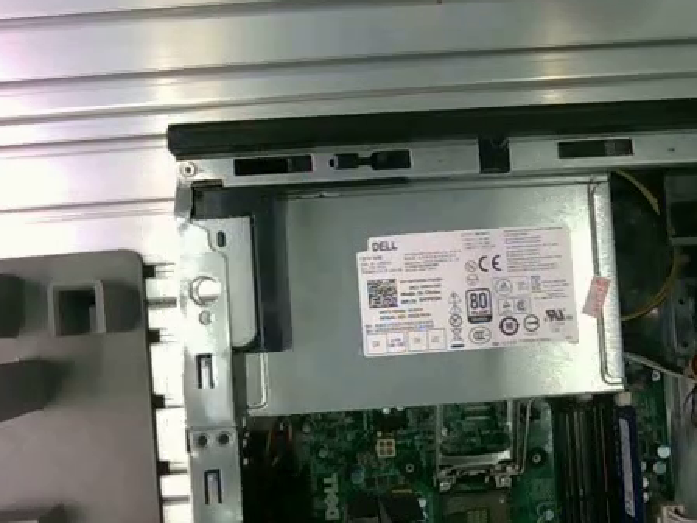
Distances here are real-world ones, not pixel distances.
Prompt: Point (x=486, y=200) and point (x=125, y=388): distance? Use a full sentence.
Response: In the real scene, point (x=486, y=200) and point (x=125, y=388) are separated by 9.9 in, point to point.

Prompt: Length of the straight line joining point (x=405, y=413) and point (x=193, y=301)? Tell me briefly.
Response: The distance from point (x=405, y=413) to point (x=193, y=301) is 7.4 in.

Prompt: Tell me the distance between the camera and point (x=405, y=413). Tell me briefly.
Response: The z-distance from the camera to point (x=405, y=413) is 14.0 in.

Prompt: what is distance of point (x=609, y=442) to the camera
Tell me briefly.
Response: The distance between the lens and point (x=609, y=442) is 13.9 in.

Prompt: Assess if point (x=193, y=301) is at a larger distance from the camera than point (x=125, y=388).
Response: No.

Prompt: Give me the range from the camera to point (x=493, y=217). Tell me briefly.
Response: Measured from the camera, point (x=493, y=217) is 8.8 in away.

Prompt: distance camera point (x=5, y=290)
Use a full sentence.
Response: The distance from the camera to point (x=5, y=290) comes out to 14.0 in.

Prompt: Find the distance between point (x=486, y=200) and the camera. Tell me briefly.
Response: Point (x=486, y=200) appears at a camera distance of 8.8 in.

